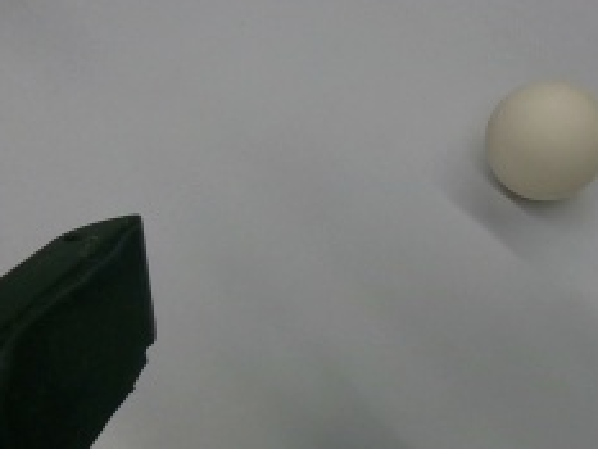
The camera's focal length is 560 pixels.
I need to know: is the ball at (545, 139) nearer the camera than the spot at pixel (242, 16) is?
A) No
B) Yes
B)

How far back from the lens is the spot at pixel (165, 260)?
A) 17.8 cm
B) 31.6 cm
A)

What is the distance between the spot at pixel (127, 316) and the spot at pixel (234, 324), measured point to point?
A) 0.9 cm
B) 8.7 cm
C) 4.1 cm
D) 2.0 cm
B)

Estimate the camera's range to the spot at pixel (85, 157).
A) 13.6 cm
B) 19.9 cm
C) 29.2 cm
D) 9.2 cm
B)

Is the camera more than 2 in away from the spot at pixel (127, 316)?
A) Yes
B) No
A)

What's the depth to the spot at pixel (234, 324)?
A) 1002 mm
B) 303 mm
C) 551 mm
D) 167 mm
D)

